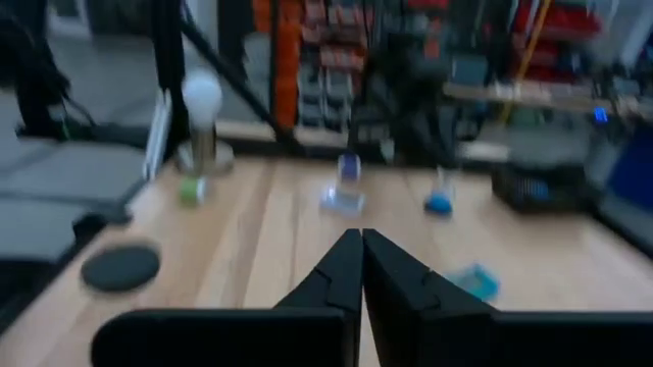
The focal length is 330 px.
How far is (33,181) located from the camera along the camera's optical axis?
174.3cm

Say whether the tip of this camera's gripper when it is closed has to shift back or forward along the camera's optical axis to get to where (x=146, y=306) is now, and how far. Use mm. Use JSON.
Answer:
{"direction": "forward", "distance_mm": 194}

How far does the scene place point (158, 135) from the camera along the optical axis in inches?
21.12

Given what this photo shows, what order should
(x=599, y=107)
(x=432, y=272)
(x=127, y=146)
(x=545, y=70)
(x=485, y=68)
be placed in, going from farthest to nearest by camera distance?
(x=545, y=70) > (x=599, y=107) > (x=485, y=68) > (x=127, y=146) > (x=432, y=272)

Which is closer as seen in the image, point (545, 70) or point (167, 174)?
point (167, 174)

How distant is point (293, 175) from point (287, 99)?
82.84 inches

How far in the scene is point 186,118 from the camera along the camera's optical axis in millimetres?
580

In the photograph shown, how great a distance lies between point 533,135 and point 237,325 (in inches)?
178.69

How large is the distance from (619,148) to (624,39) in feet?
7.81

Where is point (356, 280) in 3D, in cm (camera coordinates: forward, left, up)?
(6.9, -0.6, -2.0)

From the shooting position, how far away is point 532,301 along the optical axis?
0.36 metres

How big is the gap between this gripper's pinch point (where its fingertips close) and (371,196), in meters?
0.44

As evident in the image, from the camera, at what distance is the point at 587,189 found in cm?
56.2

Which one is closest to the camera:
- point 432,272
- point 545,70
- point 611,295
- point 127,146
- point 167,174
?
point 432,272

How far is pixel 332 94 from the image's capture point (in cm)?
228.2

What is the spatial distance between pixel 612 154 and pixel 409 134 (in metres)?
3.55

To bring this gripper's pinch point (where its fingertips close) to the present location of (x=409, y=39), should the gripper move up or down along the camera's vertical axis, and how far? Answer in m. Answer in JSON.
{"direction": "up", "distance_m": 0.201}

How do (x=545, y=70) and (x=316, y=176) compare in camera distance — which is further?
(x=545, y=70)

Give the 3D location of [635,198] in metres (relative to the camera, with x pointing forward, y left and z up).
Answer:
(2.634, -2.466, -0.105)

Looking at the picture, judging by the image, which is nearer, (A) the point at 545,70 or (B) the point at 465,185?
(B) the point at 465,185

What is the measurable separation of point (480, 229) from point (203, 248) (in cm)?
38.1

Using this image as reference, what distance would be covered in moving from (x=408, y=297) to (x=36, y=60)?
716mm

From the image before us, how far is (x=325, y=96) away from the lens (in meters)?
2.30

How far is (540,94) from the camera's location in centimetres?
220.1

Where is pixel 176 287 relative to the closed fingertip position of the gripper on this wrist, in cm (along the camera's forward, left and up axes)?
(21.9, 16.2, -8.4)

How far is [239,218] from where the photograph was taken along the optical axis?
1.464 ft

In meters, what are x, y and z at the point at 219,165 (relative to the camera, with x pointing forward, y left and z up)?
(0.543, 0.177, 0.032)
